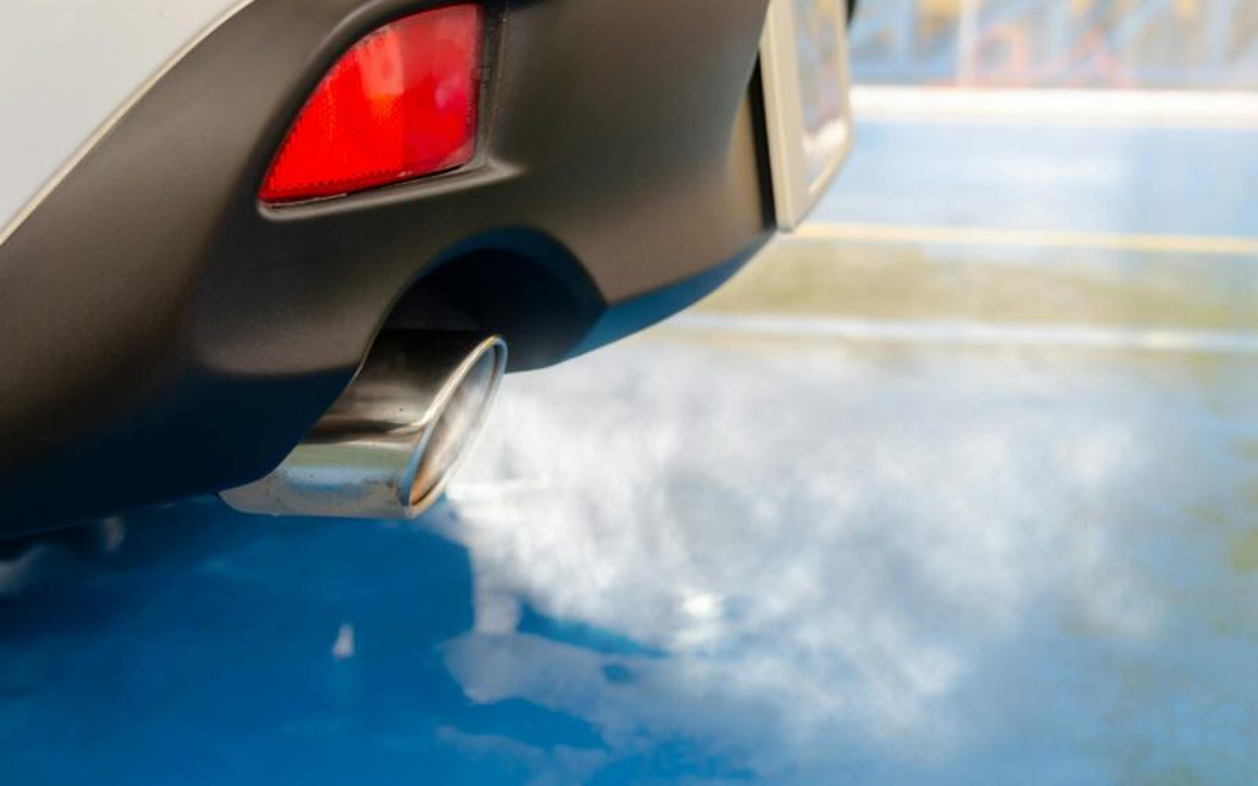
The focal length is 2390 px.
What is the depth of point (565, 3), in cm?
101.4
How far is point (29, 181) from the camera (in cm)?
91.9
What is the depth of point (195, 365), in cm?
94.8
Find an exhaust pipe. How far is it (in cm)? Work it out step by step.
Location: (387, 433)
Edge pixels: (246, 511), (503, 345)
Apparent size = √((503 − 246)² + (511 − 345)²) = 306 px
Physical size ≈ 14.0 cm
Depth = focal length × physical size ÷ apparent size = 2390 × 14.0 ÷ 306 = 109.3 cm
